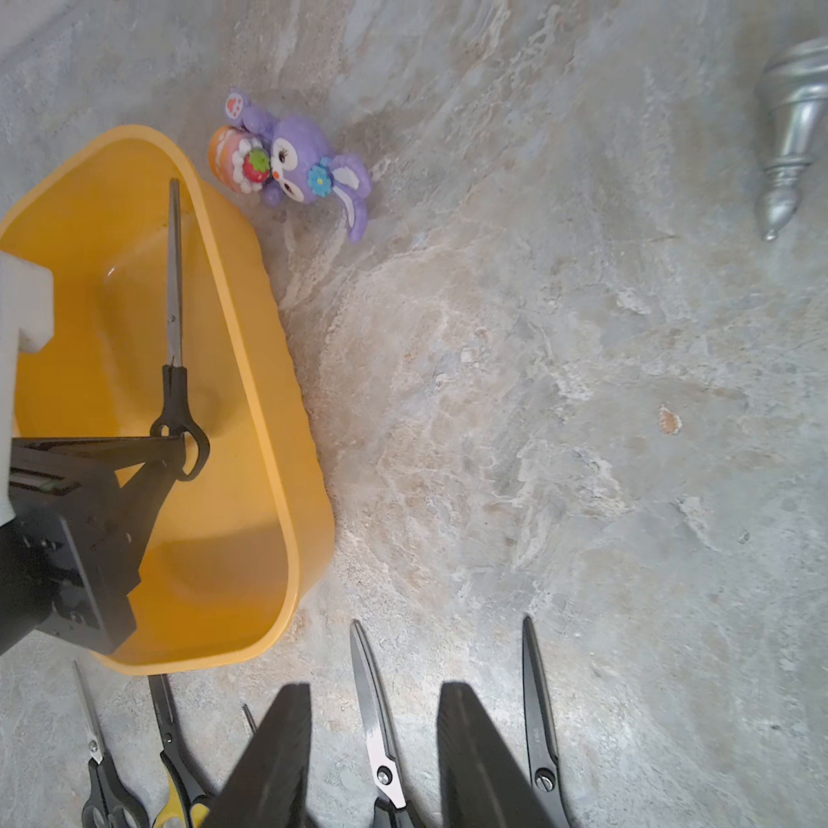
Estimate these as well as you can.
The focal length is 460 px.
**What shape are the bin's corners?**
Rounded

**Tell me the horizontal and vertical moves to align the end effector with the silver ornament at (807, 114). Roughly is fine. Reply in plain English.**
The gripper is lined up with the silver ornament at (807, 114) once it moves 15 cm right and 11 cm up.

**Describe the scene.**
A yellow-orange plastic bin sits on a grey stone-look surface, with a pair of scissors and part of a black gripper inside it. A purple rabbit figurine lies beside the bin and a silver turned object is at the upper right. More scissors are laid out along the bottom, where two dark gripper fingers reach into view.

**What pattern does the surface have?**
It has a mottled, marble-like pattern of grey and beige with pale streaks.

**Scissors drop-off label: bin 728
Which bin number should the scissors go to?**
Bin 728

